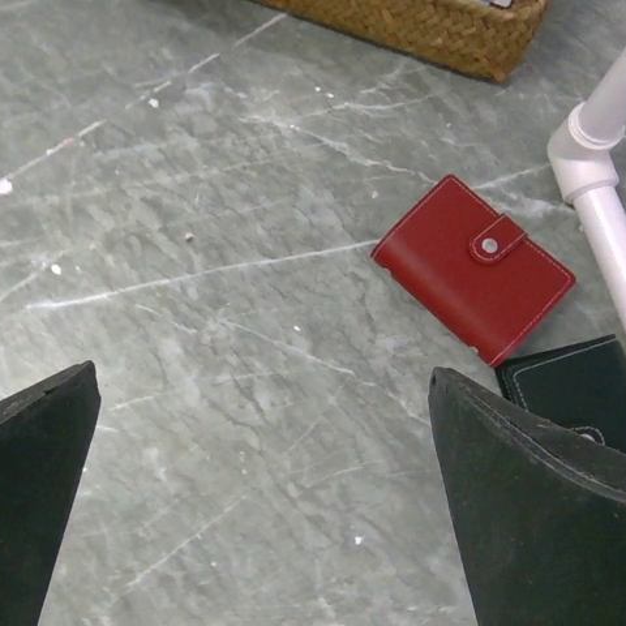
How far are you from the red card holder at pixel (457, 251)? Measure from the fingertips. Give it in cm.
Looks like 24.0 centimeters.
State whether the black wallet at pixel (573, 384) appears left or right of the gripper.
Right!
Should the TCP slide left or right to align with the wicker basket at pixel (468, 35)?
Right, I think.
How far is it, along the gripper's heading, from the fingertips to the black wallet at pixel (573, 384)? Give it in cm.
9.9 centimeters in the pointing direction.
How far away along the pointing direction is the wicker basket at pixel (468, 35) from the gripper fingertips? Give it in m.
Around 0.298 meters forward.
